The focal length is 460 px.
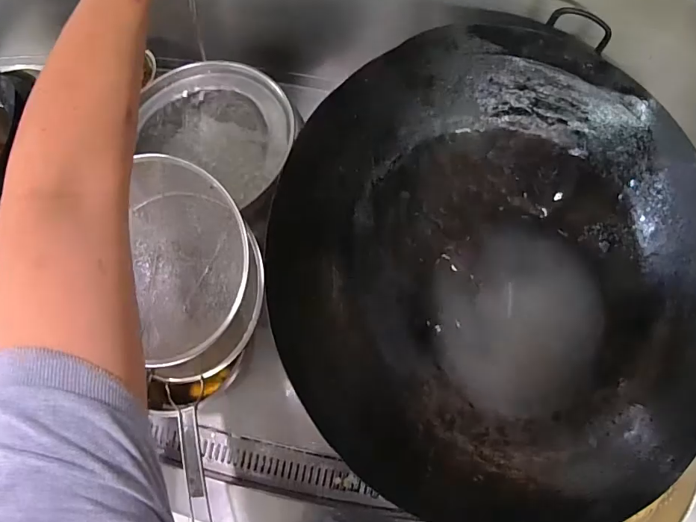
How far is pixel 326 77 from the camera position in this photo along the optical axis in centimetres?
92.4

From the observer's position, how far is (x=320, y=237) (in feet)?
1.850

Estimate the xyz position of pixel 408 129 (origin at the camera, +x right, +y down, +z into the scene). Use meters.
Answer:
(0.084, -0.188, 0.632)

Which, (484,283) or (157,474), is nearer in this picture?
(157,474)

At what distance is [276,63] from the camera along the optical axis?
0.905 meters

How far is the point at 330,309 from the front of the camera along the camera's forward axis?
0.557m

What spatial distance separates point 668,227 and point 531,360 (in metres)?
0.325

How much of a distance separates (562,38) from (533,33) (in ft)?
0.147

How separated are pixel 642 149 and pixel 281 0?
0.728 metres

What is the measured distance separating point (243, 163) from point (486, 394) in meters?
0.511

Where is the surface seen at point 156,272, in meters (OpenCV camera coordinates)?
(-0.254, 0.013, 0.571)

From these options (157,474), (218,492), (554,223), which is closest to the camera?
(157,474)

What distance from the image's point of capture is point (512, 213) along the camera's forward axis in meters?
0.696

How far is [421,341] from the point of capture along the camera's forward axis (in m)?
0.623

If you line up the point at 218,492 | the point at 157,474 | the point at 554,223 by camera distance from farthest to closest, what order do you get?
1. the point at 554,223
2. the point at 218,492
3. the point at 157,474

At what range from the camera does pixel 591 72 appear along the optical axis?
59.4 cm

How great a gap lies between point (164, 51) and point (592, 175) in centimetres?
89.8

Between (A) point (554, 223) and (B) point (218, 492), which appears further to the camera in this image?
(A) point (554, 223)

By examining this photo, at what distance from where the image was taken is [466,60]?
605 mm

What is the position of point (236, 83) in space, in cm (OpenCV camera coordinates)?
(-19.2, -30.2, 72.4)

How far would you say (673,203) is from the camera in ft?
1.988

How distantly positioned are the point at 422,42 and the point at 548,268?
40.1 centimetres
